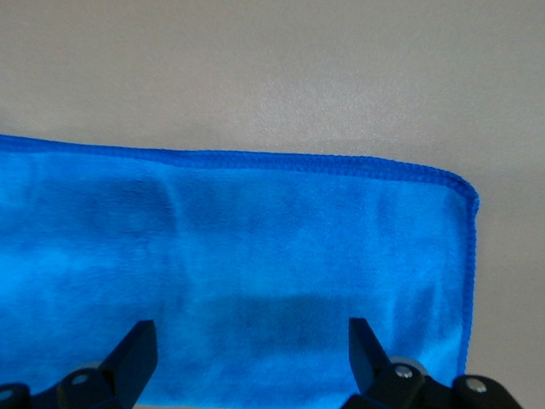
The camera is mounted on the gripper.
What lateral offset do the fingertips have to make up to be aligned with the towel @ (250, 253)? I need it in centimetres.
0.2 cm left
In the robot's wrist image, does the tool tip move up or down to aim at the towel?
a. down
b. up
b
